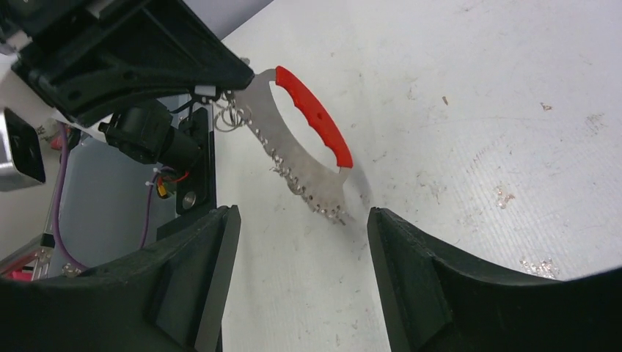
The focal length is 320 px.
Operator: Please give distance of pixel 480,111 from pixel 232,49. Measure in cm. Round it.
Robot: 48 cm
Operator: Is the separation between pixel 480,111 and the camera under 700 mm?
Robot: yep
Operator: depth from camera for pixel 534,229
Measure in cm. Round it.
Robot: 26 cm
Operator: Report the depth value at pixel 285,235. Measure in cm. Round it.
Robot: 40 cm
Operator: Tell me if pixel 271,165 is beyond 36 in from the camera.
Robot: nope
